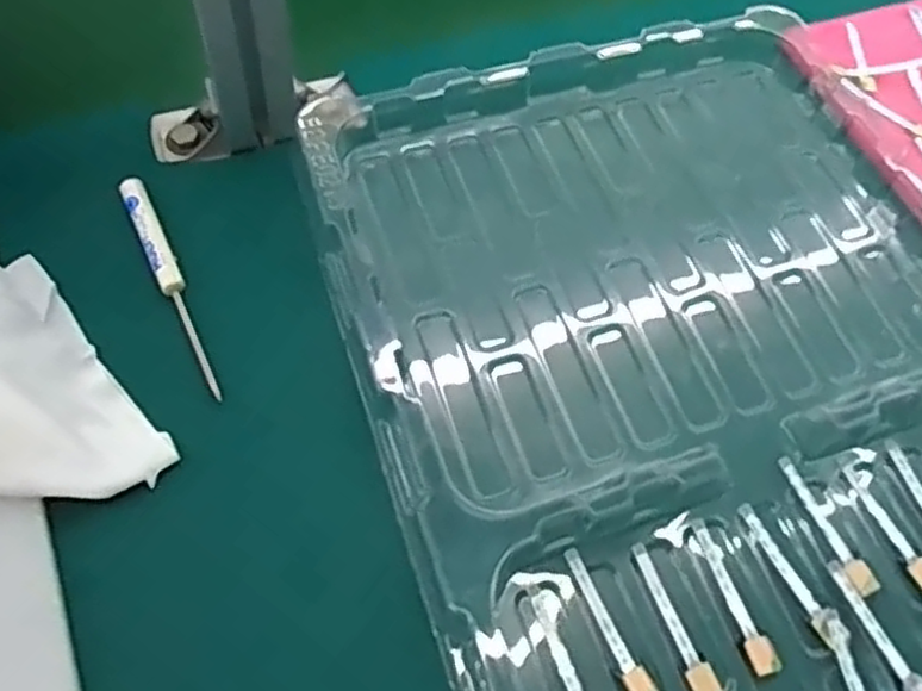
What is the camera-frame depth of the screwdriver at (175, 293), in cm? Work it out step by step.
Opposite edges: (126, 178), (222, 402)
Real size across the line of sight: about 11.7 cm
Apparent size = sqrt((222 - 126)^2 + (402 - 178)^2) = 244 px
Focal length: about 840 px
Distance = focal length * real size / apparent size = 840 * 11.7 / 244 = 40.3 cm
